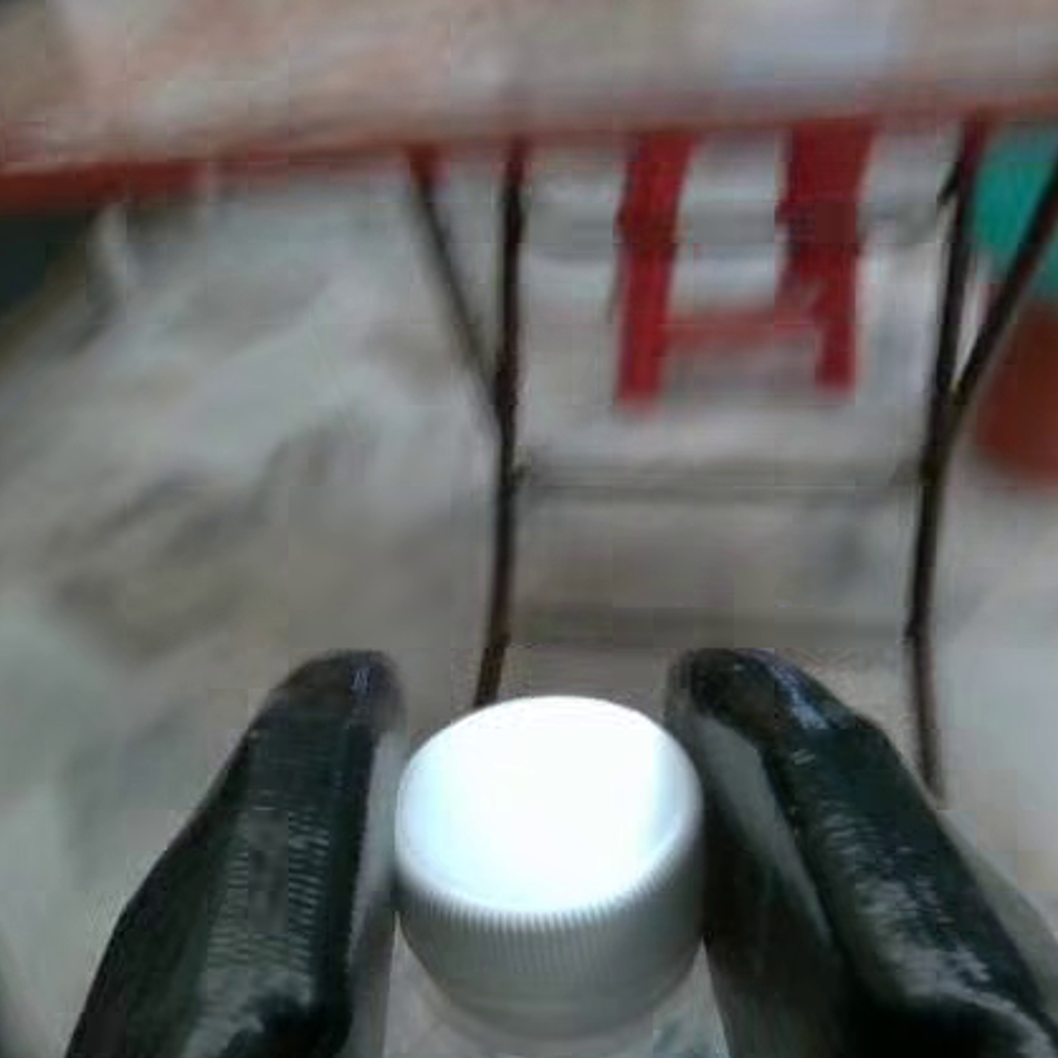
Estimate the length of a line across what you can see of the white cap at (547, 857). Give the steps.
Real size ≈ 2.9 cm
Edges: (547, 697), (547, 1039)
Size in the image = 1039 - 697 = 342 px
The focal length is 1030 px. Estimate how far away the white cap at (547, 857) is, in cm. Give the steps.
Distance = focal length * real size / size in the image = 1030 * 2.9 / 342 = 8.7 cm
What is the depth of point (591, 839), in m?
0.082
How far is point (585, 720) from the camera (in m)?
0.093
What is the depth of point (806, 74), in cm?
29.8
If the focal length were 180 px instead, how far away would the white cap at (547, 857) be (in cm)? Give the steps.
Distance = focal length * real size / size in the image = 180 * 2.9 / 342 = 1.5 cm
